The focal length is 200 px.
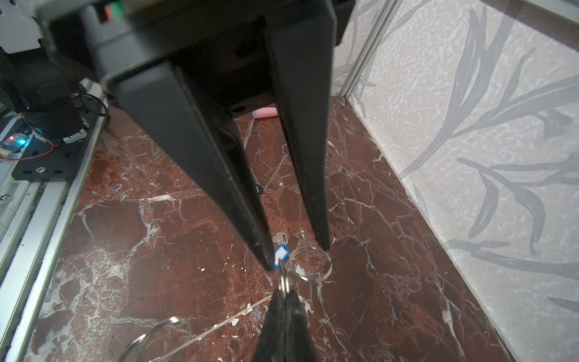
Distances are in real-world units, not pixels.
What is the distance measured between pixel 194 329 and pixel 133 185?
0.24 metres

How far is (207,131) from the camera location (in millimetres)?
65

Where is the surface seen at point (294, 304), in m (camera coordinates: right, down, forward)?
(0.005, 0.045, 0.080)

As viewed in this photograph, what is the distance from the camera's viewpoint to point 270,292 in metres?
0.32

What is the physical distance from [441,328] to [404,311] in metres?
0.07

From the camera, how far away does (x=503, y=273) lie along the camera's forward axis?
41.3cm

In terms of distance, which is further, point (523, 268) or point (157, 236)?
point (523, 268)

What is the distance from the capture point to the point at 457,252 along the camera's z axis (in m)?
0.48

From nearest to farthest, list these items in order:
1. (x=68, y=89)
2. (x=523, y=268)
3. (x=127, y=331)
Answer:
(x=127, y=331) < (x=68, y=89) < (x=523, y=268)

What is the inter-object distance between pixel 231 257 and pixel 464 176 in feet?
1.78

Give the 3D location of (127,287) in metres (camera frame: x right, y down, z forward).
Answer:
(-0.208, 0.132, 0.274)

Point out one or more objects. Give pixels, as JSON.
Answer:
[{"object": "blue tag", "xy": [280, 250]}]

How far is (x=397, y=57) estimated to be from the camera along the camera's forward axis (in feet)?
2.03

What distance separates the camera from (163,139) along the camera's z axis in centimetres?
6.4

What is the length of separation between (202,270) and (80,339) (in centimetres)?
14.3

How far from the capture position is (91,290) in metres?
0.26

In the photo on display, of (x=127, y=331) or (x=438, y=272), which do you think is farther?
(x=438, y=272)

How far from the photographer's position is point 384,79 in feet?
2.18
